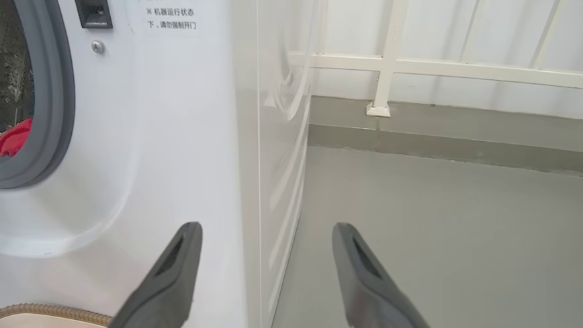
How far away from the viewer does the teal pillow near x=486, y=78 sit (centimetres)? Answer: There isn't a teal pillow in this view.
